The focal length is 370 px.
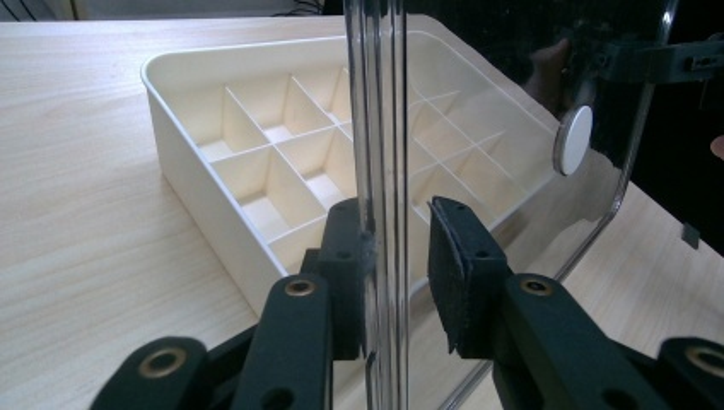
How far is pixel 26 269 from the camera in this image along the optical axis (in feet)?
0.633

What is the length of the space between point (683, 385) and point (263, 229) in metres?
0.233

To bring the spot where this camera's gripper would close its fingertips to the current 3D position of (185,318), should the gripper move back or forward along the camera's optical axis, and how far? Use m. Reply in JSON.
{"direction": "forward", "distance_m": 0.093}

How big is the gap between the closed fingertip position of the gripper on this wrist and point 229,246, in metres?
0.123

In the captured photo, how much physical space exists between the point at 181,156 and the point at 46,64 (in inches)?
6.89

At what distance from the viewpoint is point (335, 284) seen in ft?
0.248

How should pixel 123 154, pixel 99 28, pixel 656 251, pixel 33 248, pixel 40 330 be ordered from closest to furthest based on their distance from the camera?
pixel 40 330 → pixel 33 248 → pixel 123 154 → pixel 99 28 → pixel 656 251

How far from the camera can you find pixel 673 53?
9.44 inches

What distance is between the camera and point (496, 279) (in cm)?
7.4

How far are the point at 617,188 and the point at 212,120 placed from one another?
1.069 feet

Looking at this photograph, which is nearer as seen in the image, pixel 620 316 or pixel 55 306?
pixel 55 306

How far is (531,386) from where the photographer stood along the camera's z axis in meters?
0.064

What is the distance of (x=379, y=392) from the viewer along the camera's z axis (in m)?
0.092

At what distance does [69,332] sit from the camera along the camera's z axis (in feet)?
0.600

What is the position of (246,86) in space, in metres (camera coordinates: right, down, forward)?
(-0.084, -0.088, 0.274)

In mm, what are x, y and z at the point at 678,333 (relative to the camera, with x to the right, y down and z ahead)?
(305, 124, 351)

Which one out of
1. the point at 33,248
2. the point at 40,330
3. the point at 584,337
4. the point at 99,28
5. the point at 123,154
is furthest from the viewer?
the point at 99,28

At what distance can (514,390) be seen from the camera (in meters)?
0.065

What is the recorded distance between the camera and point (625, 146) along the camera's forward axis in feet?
0.947

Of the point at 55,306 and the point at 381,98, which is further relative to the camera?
the point at 55,306

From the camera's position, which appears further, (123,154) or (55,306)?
(123,154)

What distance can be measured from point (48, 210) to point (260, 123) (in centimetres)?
15.3

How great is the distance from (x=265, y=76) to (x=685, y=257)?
0.520 meters

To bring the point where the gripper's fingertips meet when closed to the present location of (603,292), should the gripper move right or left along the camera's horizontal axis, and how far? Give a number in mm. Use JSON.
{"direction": "right", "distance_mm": 221}

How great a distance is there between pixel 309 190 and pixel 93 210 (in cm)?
13.2

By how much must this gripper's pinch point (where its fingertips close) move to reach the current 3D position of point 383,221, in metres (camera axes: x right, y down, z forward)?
(-0.006, -0.003, -0.030)

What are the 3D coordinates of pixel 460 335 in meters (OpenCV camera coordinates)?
(0.021, 0.028, 0.078)
